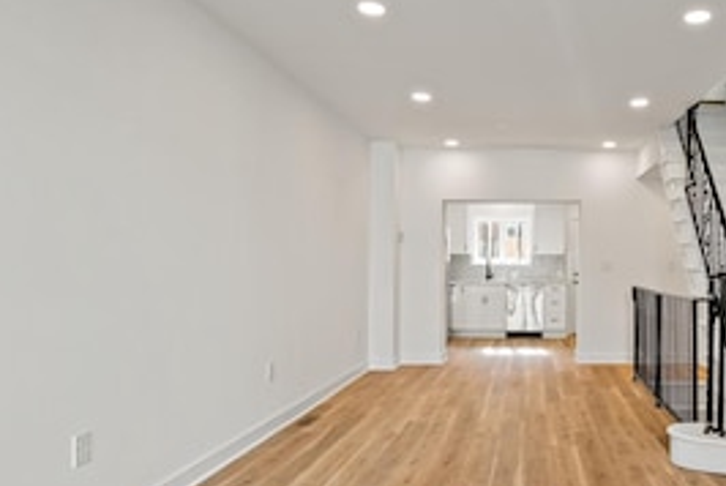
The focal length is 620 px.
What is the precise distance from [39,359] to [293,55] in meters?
2.45

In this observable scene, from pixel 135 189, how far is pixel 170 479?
139cm

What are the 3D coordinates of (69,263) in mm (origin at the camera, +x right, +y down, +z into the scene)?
(-1009, 93, 2834)

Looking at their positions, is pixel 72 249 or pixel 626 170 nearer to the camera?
pixel 72 249

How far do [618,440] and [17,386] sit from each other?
125 inches

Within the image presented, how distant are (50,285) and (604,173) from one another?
19.9ft

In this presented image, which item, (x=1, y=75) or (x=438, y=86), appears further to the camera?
(x=438, y=86)

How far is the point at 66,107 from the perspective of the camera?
2839 millimetres

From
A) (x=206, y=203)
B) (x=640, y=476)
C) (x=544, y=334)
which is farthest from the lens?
(x=544, y=334)

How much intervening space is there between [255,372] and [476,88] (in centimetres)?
251

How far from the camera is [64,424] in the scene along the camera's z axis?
2777 millimetres

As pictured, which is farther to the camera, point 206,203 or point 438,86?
point 438,86

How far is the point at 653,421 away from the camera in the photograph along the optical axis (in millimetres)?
4230

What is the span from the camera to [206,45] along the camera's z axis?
3765 millimetres

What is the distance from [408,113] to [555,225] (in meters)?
5.88

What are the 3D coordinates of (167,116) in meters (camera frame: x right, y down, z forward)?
(-0.81, -0.59, 3.45)

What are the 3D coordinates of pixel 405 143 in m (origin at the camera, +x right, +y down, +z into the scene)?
(0.60, -1.09, 7.13)

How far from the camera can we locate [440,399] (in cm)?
542

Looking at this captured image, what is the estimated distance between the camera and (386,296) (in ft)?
23.2

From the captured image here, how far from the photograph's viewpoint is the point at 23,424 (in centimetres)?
260

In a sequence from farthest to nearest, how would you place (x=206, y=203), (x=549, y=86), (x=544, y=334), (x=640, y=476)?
1. (x=544, y=334)
2. (x=549, y=86)
3. (x=206, y=203)
4. (x=640, y=476)

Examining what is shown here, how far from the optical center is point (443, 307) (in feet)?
24.7

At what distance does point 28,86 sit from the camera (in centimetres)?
267
